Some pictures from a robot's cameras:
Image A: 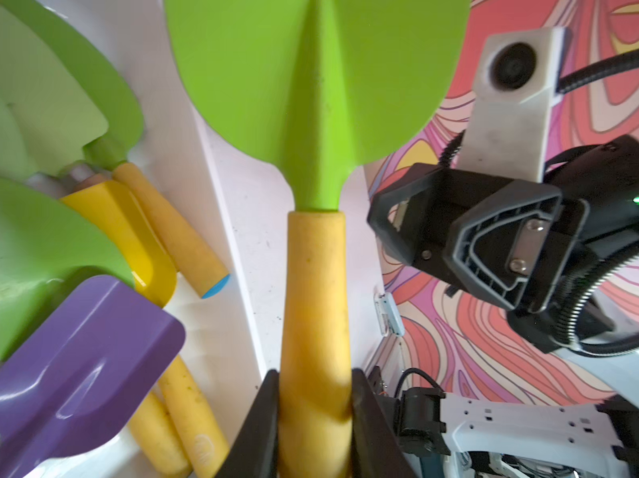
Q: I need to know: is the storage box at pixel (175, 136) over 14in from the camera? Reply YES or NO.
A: NO
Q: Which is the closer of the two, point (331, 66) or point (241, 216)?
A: point (331, 66)
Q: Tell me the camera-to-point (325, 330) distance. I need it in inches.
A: 2.9in
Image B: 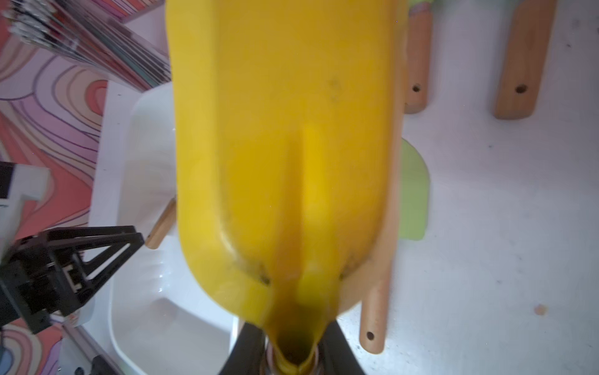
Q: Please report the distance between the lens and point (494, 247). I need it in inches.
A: 6.8in
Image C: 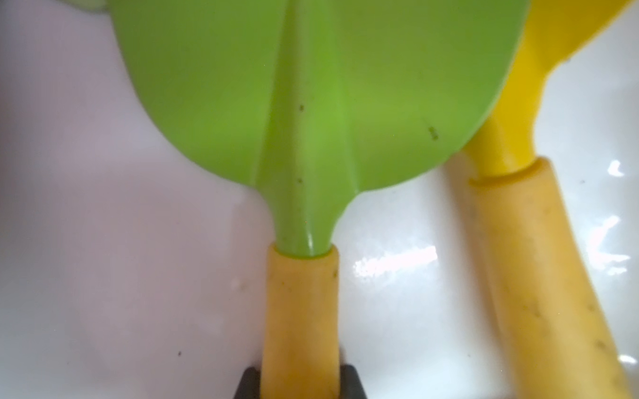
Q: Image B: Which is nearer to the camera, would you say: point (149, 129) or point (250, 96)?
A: point (250, 96)
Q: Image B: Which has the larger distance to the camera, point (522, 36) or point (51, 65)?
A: point (51, 65)
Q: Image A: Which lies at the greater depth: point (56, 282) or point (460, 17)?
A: point (56, 282)
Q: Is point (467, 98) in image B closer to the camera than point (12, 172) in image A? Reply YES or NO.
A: NO
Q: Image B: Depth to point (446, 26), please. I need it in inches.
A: 8.0in
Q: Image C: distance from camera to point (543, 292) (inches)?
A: 2.9in
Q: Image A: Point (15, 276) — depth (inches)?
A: 5.4in
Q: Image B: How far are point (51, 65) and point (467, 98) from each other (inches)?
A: 30.9in
